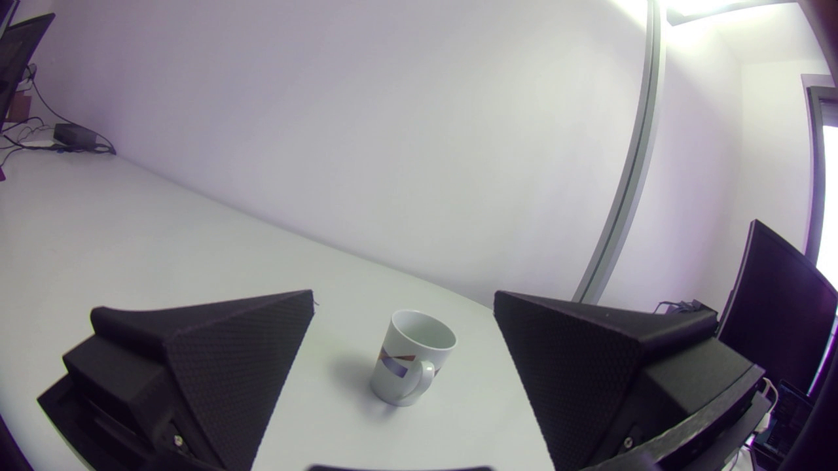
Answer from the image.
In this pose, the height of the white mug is 3.9 inches.
